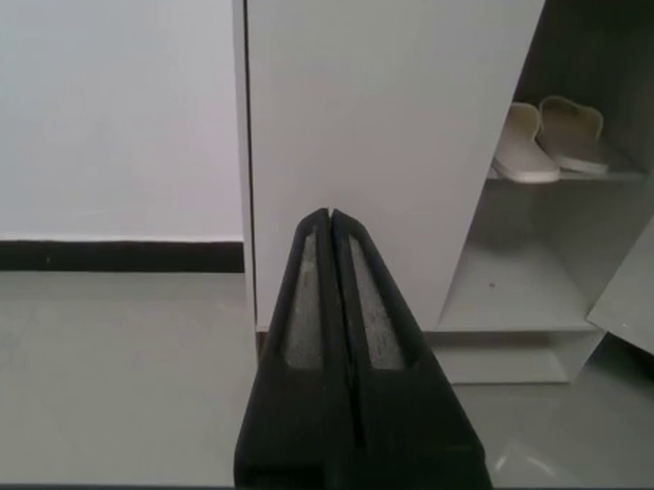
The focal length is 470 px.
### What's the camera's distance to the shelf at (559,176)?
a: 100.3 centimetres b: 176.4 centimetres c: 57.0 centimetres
c

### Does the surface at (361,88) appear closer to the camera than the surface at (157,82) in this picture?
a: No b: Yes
b

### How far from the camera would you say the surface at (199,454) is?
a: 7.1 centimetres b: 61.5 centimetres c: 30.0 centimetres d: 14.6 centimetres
b

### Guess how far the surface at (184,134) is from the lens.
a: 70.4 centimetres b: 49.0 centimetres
a

